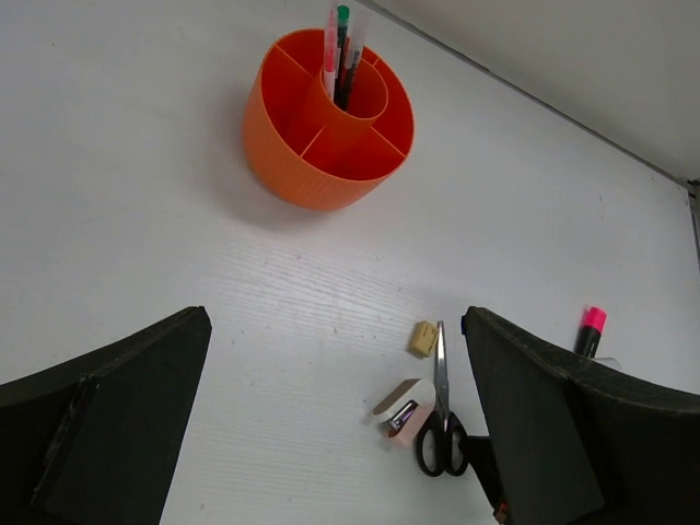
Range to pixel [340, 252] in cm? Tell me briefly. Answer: Looking through the camera, pixel [340, 252] is about 44.1 centimeters away.
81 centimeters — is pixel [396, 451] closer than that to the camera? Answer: yes
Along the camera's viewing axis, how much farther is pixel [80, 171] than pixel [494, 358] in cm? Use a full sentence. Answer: Pixel [80, 171] sits deeper in the scene than pixel [494, 358], by 23.0 centimeters.
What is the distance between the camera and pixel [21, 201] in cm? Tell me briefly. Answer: The distance between the lens and pixel [21, 201] is 32.6 centimeters.
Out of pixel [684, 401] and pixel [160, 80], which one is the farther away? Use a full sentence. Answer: Of pixel [684, 401] and pixel [160, 80], the one farther from the camera is pixel [160, 80].
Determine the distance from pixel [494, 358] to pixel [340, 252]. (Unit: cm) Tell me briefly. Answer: The distance from pixel [494, 358] to pixel [340, 252] is 32.8 centimeters.
